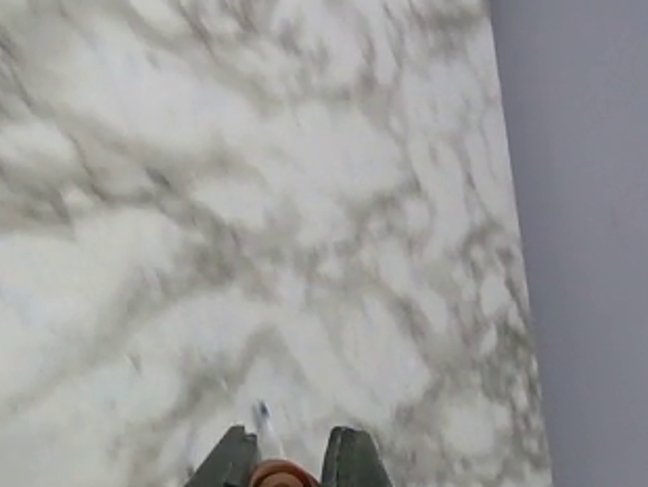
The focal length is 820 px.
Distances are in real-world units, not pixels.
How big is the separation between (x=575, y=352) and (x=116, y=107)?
51.1cm

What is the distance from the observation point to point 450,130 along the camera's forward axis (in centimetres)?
67.4

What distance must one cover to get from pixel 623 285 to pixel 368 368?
1.038ft

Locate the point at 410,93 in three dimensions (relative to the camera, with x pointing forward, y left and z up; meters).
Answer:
(0.632, -0.065, 0.111)

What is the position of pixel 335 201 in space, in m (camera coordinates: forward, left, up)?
(0.529, -0.007, 0.025)

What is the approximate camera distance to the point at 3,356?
32.8 cm

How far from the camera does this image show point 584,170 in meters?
0.758

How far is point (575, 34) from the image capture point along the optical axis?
770mm

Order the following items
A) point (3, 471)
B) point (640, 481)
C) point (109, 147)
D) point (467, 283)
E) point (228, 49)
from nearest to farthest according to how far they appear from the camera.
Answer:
1. point (3, 471)
2. point (109, 147)
3. point (228, 49)
4. point (467, 283)
5. point (640, 481)

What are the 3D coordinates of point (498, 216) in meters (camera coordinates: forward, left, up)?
(0.723, -0.153, 0.023)

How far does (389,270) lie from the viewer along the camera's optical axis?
22.39 inches

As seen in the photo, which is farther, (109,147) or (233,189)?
(233,189)

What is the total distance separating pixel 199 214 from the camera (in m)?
0.431

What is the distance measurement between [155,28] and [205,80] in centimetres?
3.8

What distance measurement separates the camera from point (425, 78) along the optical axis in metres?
0.655

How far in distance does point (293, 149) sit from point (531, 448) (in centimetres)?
37.0

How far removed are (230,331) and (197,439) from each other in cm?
6.2

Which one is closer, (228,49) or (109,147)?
(109,147)

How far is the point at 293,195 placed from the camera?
49.7 centimetres

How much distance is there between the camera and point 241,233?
454 millimetres

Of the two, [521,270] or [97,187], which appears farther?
[521,270]

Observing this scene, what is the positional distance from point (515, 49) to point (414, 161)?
9.73 inches

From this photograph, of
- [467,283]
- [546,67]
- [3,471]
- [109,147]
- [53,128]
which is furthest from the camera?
[546,67]
